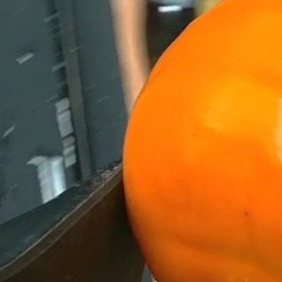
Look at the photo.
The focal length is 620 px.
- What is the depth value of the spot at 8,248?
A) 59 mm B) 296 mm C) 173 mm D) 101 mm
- D)
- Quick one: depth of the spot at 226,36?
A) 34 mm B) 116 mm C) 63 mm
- B)
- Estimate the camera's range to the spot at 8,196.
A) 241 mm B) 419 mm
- B)
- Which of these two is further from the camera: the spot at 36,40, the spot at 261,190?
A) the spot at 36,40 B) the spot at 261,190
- A)
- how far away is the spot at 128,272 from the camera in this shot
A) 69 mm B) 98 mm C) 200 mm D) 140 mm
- D)
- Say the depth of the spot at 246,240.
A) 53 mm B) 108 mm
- B)
